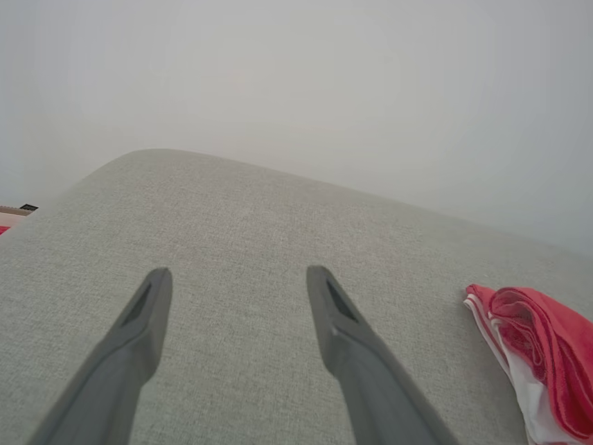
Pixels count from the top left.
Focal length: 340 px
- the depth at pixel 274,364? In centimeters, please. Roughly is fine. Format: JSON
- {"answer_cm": 22}
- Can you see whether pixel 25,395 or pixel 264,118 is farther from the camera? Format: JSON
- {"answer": "pixel 264,118"}
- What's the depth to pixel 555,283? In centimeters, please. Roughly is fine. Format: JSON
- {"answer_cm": 35}
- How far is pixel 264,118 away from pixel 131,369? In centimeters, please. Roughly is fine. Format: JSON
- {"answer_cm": 54}
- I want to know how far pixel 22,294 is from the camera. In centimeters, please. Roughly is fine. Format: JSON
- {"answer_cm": 22}
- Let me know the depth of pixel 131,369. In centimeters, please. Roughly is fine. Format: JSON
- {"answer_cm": 7}
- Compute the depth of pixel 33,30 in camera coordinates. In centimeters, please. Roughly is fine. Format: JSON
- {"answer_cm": 50}
